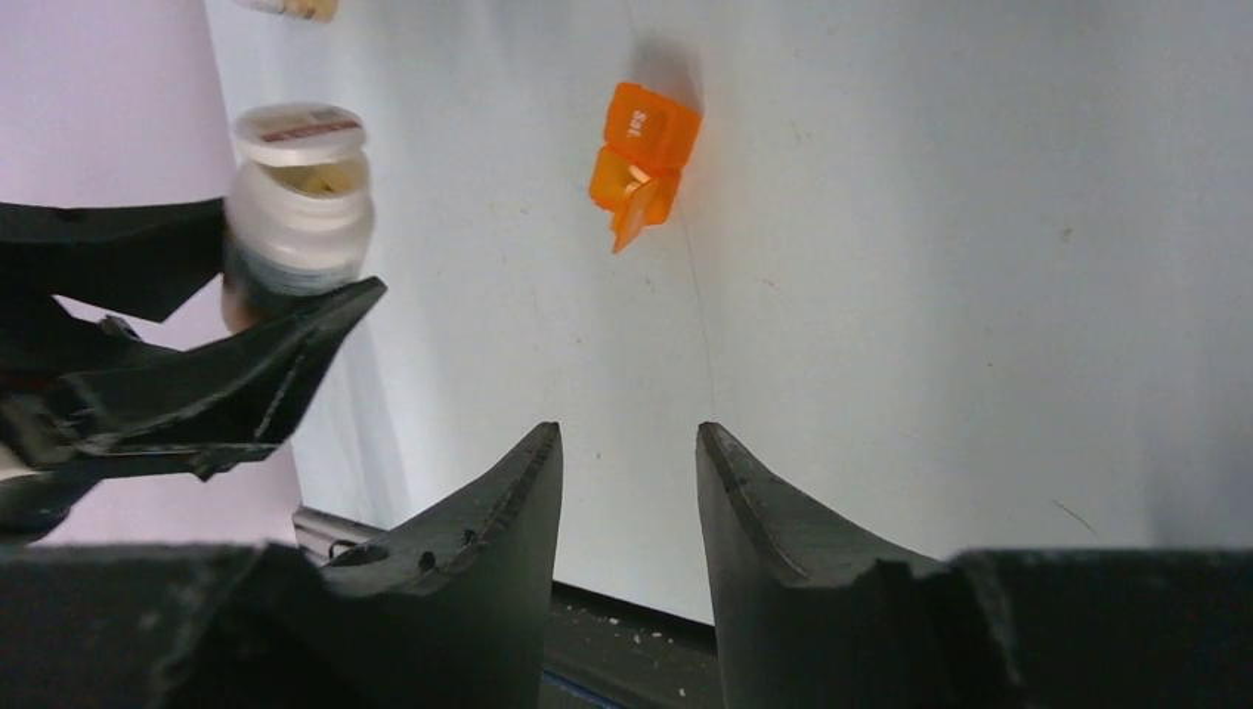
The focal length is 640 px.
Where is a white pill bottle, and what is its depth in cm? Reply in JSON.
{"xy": [297, 195], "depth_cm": 20.6}
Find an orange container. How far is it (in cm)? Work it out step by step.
Location: (650, 121)
Endpoints: (614, 231), (662, 96)
Span in pixels = √((662 - 614)² + (231 - 96)²) = 143 px
Physical span ≈ 6.3 cm
Distance = focal length · physical span / span in pixels = 640 · 6.3 / 143 = 28.2 cm
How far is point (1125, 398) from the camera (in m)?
0.196
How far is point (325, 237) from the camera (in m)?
0.222
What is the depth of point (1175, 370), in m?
0.187
